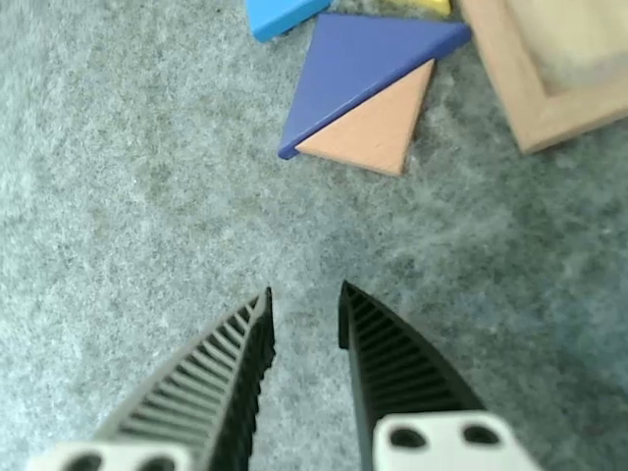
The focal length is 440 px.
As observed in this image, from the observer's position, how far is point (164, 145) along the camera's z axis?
17.9 cm

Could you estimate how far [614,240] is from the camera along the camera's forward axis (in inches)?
4.43

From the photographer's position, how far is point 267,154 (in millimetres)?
158

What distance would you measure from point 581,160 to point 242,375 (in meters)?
0.10

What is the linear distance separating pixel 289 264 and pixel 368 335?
0.06 metres

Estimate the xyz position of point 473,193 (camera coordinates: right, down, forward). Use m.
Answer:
(0.047, -0.013, 0.127)

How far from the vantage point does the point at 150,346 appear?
0.18 m

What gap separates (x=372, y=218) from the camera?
0.14 meters

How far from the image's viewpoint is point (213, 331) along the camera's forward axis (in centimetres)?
10.7

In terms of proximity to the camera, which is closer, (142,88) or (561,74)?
(561,74)

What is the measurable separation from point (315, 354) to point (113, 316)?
0.310 feet

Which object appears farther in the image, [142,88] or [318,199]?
[142,88]

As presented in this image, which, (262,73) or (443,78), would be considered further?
(262,73)

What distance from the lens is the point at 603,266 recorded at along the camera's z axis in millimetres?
113

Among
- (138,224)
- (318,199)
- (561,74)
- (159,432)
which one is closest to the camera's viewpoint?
(159,432)

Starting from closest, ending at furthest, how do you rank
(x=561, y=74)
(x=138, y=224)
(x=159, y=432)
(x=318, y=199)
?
(x=159, y=432) → (x=561, y=74) → (x=318, y=199) → (x=138, y=224)

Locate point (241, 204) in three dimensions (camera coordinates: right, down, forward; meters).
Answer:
(-0.025, -0.012, 0.162)

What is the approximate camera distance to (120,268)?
18.7 cm

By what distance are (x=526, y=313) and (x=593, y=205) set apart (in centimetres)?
3.3

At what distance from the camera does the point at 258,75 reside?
0.16 metres

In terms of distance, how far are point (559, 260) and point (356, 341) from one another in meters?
0.06

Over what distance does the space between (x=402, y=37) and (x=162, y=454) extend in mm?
121

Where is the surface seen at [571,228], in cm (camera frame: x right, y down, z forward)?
(6.8, -0.3, 11.7)
